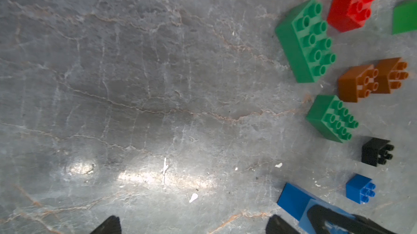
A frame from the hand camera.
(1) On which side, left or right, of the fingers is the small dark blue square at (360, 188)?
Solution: right
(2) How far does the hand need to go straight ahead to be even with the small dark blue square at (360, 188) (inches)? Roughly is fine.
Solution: ~5 inches
